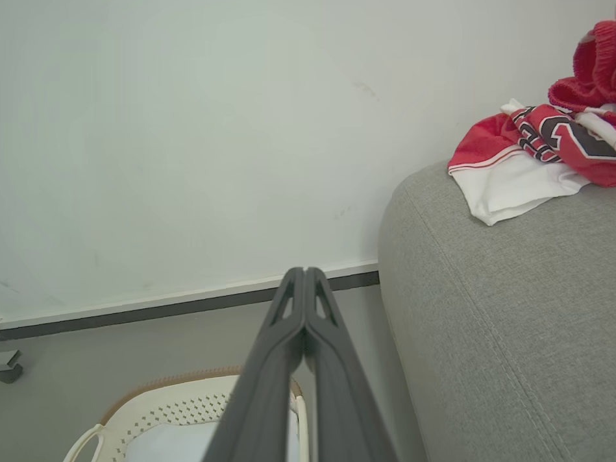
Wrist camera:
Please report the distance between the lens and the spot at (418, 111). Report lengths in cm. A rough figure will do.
approx. 55 centimeters
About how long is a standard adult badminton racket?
A standard adult badminton racket is about 67 centimetres long.
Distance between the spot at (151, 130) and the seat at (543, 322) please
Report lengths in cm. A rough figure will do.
approx. 61 centimeters
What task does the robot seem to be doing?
Probably putting clothes into a laundry basket
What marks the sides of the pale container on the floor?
Rows of small holes
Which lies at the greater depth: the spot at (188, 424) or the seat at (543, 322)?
the spot at (188, 424)
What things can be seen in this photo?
Gripper, basket, clothes, grey upholstered furniture, wall, floor
